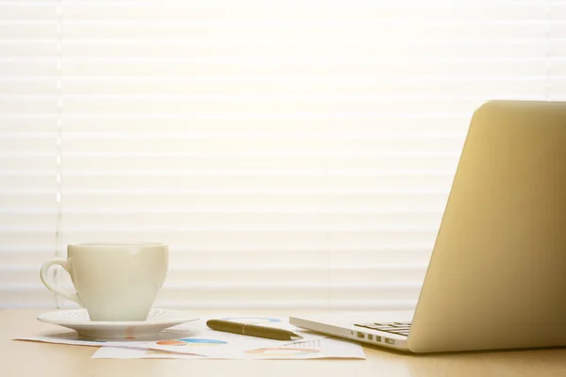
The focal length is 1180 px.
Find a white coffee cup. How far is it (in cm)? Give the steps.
Pixel: (112, 278)
Edge pixels: (41, 278), (164, 277)
Apparent span = √((164 - 41)² + (278 - 277)²) = 123 px
Physical span ≈ 11.9 cm
Depth = focal length × physical span / apparent span = 1180 × 11.9 / 123 = 114.2 cm
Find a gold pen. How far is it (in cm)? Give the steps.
Pixel: (253, 330)
Edge pixels: (207, 323), (302, 337)
Apparent span = √((302 - 207)² + (337 - 323)²) = 96 px
Physical span ≈ 9.4 cm
Depth = focal length × physical span / apparent span = 1180 × 9.4 / 96 = 115.5 cm
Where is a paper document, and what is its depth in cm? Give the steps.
Pixel: (251, 354)
Edge pixels: (92, 356), (362, 349)
Apparent span = √((362 - 92)² + (356 - 349)²) = 270 px
Physical span ≈ 24.0 cm
Depth = focal length × physical span / apparent span = 1180 × 24.0 / 270 = 104.9 cm
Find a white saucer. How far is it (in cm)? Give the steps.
Pixel: (117, 327)
Edge pixels: (38, 319), (196, 319)
Apparent span = 196 - 38 = 158 px
Physical span ≈ 15.0 cm
Depth = focal length × physical span / apparent span = 1180 × 15.0 / 158 = 112.0 cm
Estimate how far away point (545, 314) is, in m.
1.05
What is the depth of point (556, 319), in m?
1.06
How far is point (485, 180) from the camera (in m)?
0.97
